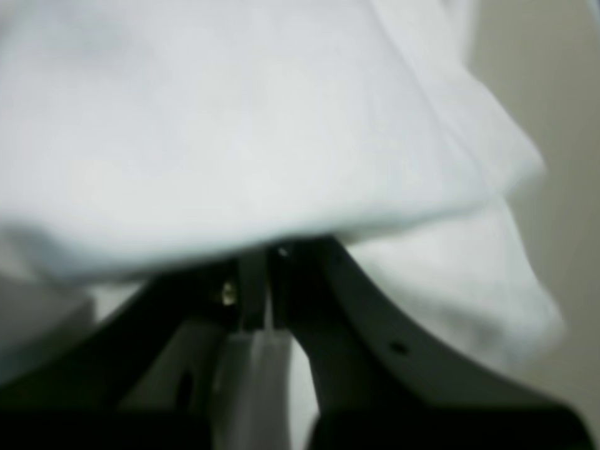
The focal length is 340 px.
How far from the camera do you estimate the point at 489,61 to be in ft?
0.654

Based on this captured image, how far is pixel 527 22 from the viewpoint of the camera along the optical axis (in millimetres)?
218

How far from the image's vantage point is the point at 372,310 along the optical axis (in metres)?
0.068

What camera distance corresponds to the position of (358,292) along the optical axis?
0.243 feet

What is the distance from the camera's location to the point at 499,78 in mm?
204

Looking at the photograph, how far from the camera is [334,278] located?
77 mm

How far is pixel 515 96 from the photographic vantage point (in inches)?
8.35

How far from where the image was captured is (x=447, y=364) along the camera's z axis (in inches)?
2.18
